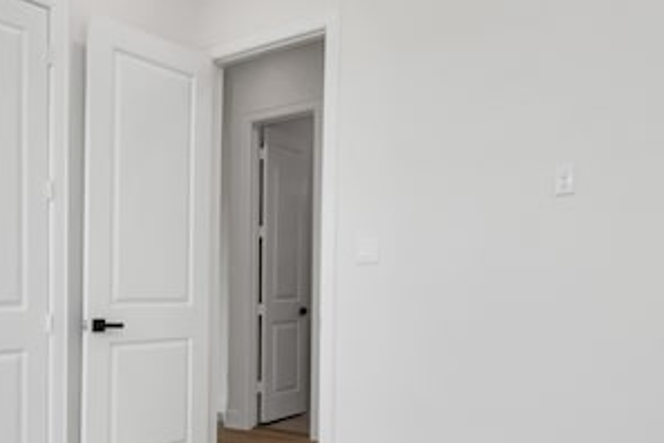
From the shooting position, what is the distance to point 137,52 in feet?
11.3

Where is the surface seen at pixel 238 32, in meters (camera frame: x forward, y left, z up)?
(3.87, 0.53, 1.02)

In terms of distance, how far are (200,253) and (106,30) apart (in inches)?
47.4

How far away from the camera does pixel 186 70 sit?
146 inches

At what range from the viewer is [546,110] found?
2.83 meters

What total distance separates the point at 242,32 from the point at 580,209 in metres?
2.10

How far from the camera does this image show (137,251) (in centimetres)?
336

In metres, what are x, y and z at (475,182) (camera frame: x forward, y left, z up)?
(2.98, -0.61, 0.15)

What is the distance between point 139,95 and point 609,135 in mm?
2197

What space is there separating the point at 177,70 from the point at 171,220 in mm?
798

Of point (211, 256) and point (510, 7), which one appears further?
point (211, 256)

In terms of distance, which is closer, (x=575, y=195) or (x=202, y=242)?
(x=575, y=195)

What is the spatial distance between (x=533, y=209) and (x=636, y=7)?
0.81 meters

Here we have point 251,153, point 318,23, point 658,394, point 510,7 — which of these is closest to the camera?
point 658,394

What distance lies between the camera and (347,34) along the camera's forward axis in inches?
136

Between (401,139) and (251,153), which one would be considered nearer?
(401,139)

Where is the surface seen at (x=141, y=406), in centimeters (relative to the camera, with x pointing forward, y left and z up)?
(329, 97, -95)

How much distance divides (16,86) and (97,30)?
49 cm

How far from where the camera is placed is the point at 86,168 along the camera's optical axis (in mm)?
3178

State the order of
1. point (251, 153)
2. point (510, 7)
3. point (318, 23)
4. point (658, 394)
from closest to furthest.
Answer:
point (658, 394) → point (510, 7) → point (318, 23) → point (251, 153)

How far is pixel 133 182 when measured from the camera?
338 cm

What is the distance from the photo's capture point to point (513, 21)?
9.74 ft

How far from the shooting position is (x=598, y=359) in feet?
8.52
